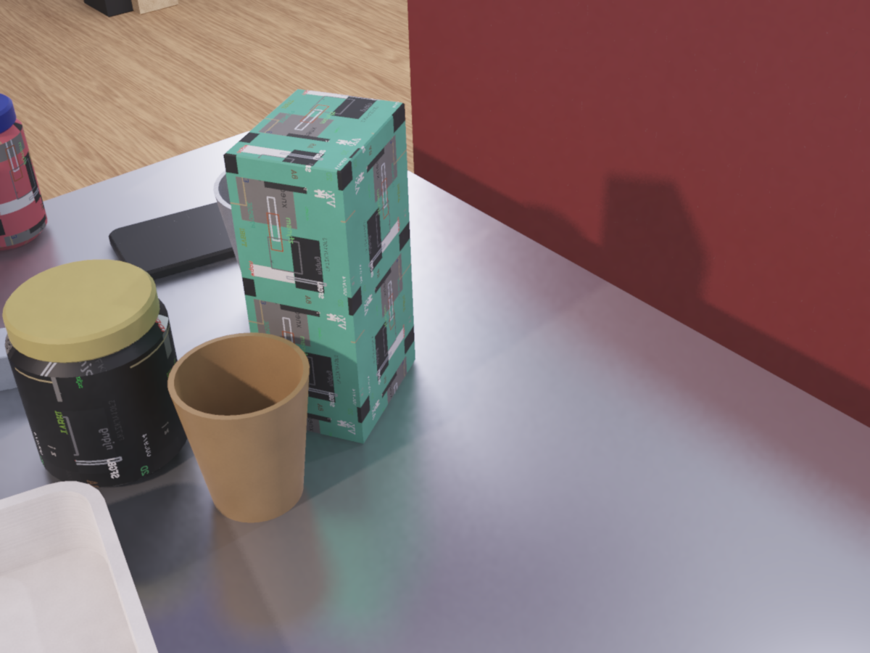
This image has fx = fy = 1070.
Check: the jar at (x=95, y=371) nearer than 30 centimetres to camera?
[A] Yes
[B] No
B
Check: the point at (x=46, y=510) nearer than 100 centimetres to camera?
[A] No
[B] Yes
B
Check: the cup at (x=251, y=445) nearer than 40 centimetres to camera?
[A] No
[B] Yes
A
